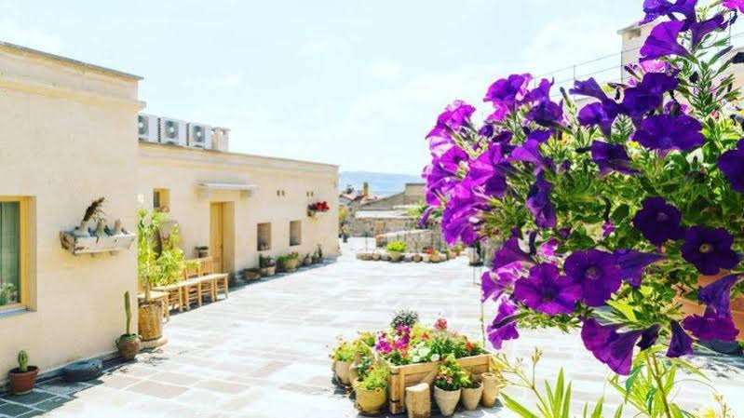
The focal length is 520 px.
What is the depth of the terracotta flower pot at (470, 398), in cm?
599.2
